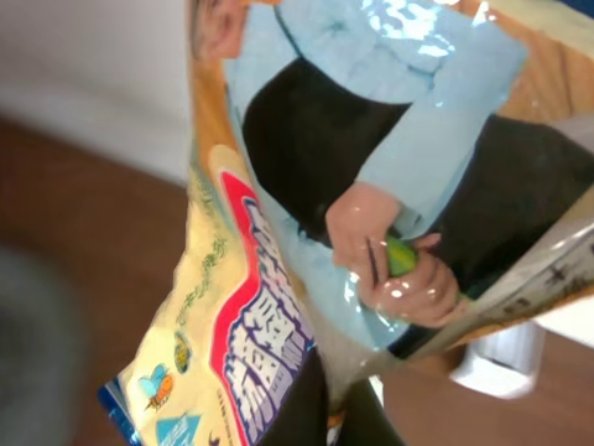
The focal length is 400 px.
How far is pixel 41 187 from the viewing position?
58.2 cm

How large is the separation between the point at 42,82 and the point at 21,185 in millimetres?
145

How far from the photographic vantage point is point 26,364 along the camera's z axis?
1.519 ft

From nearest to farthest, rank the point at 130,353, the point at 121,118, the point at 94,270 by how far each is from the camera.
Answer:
the point at 130,353 → the point at 94,270 → the point at 121,118

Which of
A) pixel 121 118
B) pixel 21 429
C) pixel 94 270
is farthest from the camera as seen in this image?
pixel 121 118

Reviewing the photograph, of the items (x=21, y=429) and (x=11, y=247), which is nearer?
(x=21, y=429)

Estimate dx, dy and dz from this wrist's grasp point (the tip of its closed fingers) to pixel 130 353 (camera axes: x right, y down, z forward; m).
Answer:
(-0.208, 0.124, 0.410)

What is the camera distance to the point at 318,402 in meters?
0.067

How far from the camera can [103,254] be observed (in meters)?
0.557

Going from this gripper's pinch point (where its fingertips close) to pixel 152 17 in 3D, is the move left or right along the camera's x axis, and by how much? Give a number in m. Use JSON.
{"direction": "left", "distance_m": 0.159}

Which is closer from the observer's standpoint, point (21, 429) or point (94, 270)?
point (21, 429)

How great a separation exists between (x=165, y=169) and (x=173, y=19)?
0.260m

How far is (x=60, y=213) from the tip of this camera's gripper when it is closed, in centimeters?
57.9

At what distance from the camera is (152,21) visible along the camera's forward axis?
1.449 ft

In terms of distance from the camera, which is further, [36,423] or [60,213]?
[60,213]

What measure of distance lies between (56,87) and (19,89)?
77 mm

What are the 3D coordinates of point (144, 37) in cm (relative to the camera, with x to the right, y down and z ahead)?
(-16.9, -20.7, 46.5)

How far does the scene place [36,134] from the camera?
24.43 inches

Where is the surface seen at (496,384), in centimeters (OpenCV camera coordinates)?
(29.6, 23.9, 56.5)

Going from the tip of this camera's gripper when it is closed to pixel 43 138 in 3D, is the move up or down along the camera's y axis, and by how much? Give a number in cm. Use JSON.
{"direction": "up", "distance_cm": 15.8}

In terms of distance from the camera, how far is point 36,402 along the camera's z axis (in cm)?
44.2

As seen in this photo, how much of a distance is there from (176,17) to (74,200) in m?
0.301

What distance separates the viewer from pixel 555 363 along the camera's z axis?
63.3 cm

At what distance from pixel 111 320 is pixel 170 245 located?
12.1cm

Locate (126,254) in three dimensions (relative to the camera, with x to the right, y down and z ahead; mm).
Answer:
(-227, 43, 564)

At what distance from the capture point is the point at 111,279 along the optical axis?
0.544 m

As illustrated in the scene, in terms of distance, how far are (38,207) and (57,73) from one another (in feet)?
0.589
